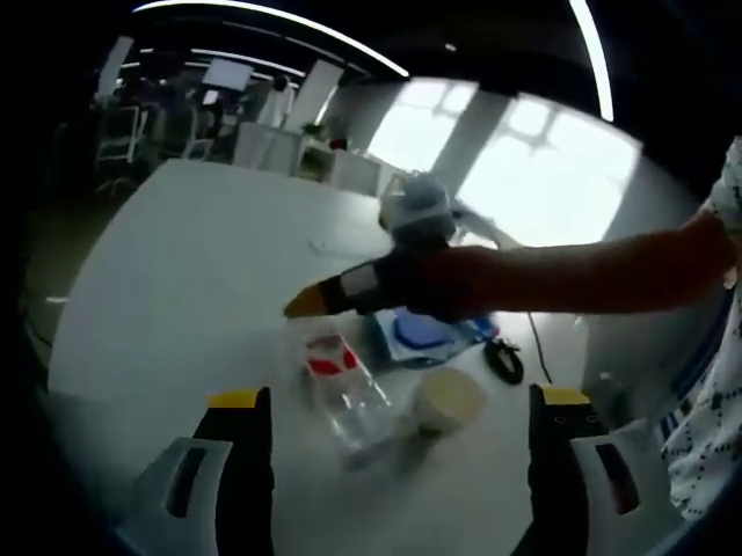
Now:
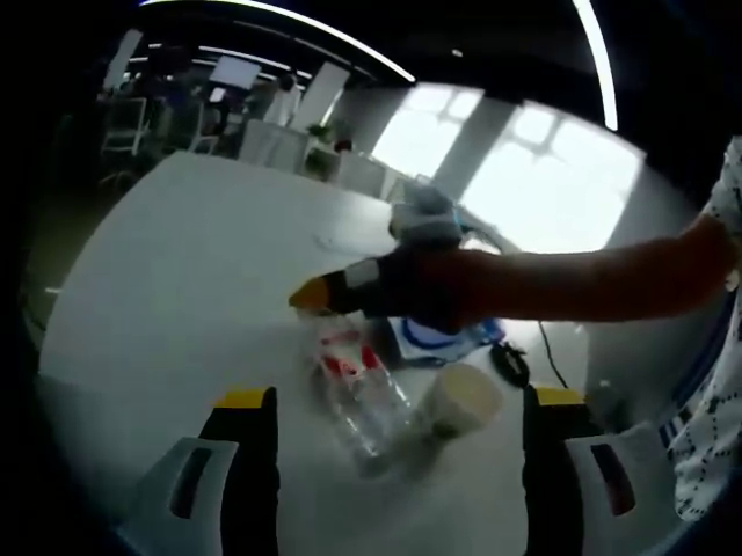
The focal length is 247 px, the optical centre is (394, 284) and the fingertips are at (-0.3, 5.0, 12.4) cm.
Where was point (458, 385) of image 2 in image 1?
[437, 388]
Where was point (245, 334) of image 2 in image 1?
[241, 339]
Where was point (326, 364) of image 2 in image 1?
[311, 366]
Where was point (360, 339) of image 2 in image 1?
[342, 342]
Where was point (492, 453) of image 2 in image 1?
[480, 451]
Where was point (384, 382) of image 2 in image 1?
[365, 383]
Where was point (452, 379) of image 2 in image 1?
[432, 382]
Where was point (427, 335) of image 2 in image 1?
[418, 335]
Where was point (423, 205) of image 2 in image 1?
[416, 200]
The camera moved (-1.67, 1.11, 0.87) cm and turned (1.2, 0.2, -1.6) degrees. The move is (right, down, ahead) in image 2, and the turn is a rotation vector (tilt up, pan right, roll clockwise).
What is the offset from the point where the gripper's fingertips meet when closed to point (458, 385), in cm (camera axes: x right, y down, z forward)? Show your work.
Same point in image 1: (437, 388)
Lens distortion: too large to triangulate
Depth by eye ≈ 19.4 cm
Right of the camera ≈ 5.5 cm
Down from the camera ≈ 8.6 cm
From the fingertips = (right, down, depth) - fingertips = (5.5, 8.6, 19.4) - (-0.3, 5.0, 12.4) = (5.8, 3.6, 7.0) cm
Between the fingers? no
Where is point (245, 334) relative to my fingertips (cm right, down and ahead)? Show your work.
Same point in image 1: (241, 339)
Lens distortion: too large to triangulate
Depth by eye ≈ 21.7 cm
Right of the camera ≈ -15.4 cm
Down from the camera ≈ 5.1 cm
From the fingertips = (right, down, depth) - fingertips = (-15.4, 5.1, 21.7) - (-0.3, 5.0, 12.4) = (-15.1, 0.1, 9.3) cm
Between the fingers? no
